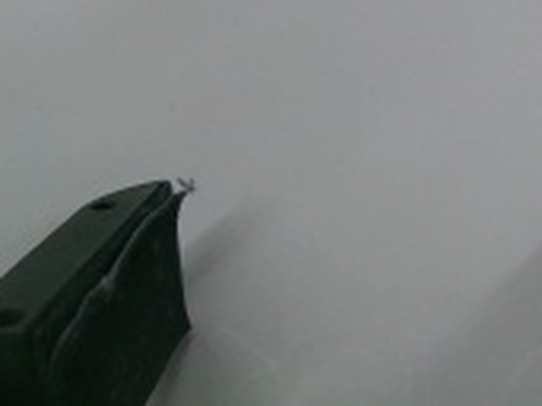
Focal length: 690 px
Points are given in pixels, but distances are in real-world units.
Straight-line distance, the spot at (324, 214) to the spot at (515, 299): 3.7 cm.
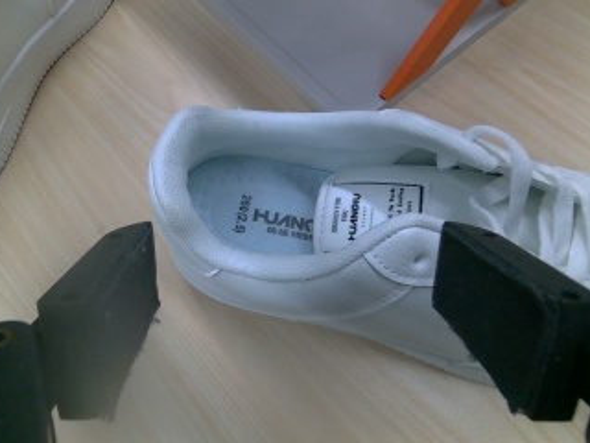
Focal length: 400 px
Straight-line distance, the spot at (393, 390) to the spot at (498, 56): 22.5 cm.
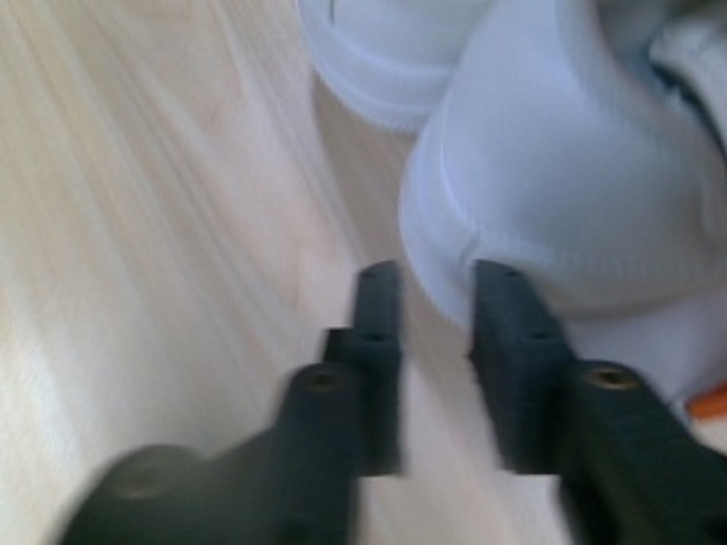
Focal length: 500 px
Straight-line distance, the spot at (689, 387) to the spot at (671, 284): 8.0 cm.
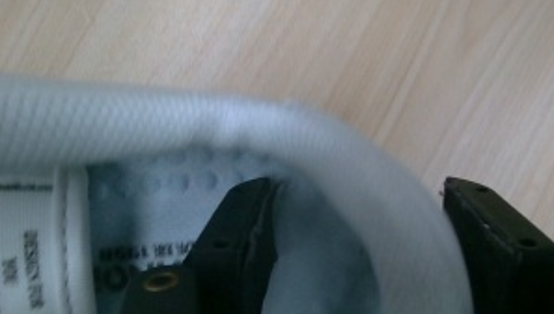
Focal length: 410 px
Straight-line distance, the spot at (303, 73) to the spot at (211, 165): 5.5 cm.
